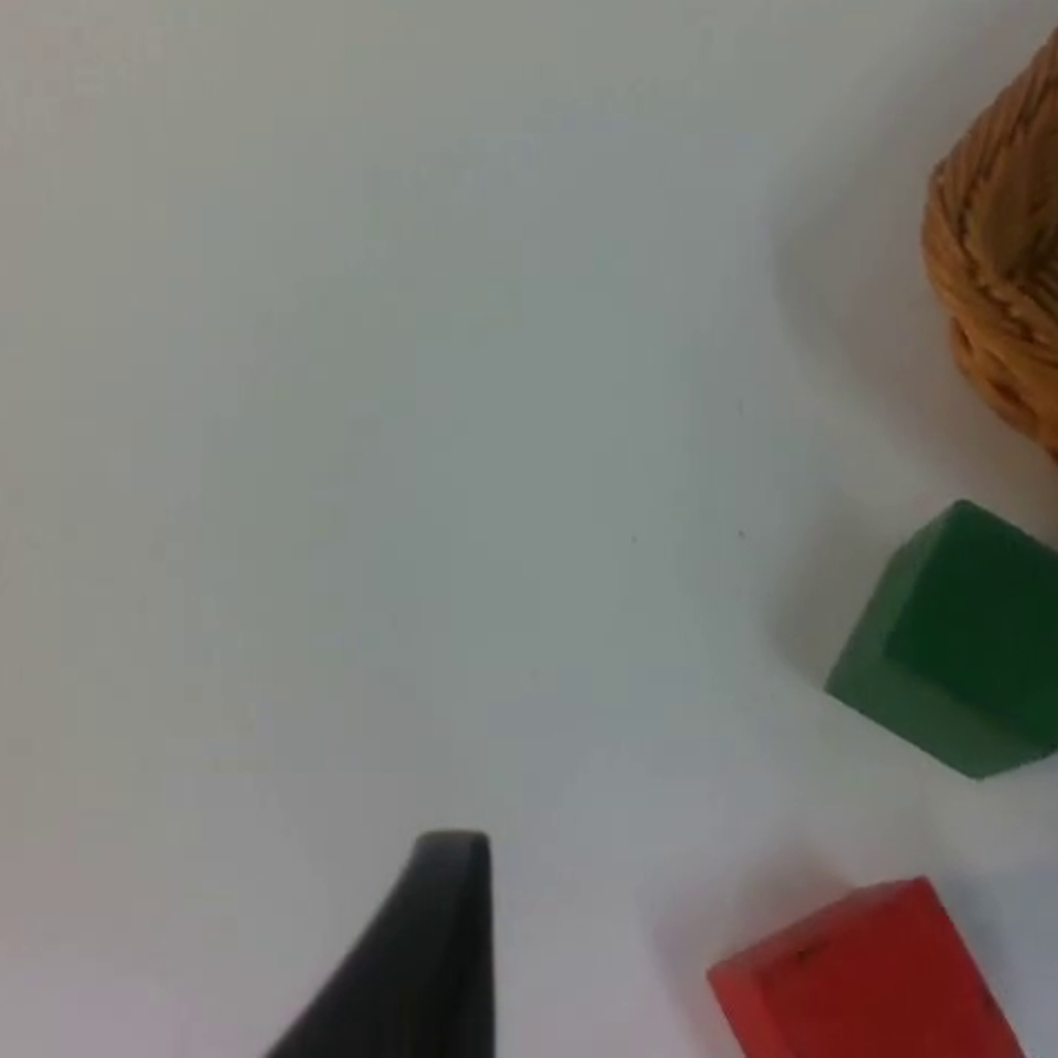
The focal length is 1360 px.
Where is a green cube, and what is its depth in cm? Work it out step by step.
Position in the image: (974, 639)
Edge pixels: (923, 747), (1037, 541)
Size in the image = √((1037 − 923)² + (747 − 541)²) = 235 px
True size ≈ 6.5 cm
Distance = focal length × true size ÷ size in the image = 1360 × 6.5 ÷ 235 = 37.6 cm
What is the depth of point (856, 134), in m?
0.45
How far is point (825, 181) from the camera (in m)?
0.44
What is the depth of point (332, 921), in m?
0.36
